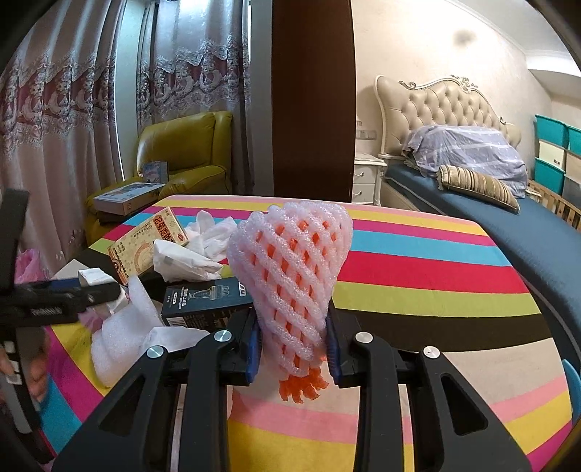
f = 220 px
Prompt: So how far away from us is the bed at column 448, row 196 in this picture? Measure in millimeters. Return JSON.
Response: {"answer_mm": 980}

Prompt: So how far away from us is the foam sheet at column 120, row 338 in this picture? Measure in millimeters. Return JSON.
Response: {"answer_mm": 131}

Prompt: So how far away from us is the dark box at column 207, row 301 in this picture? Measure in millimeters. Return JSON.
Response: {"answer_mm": 169}

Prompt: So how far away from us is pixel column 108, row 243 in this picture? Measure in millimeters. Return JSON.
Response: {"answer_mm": 345}

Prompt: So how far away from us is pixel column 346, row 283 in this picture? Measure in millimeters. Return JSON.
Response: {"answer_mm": 245}

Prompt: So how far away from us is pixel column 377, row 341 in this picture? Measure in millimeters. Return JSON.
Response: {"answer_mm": 73}

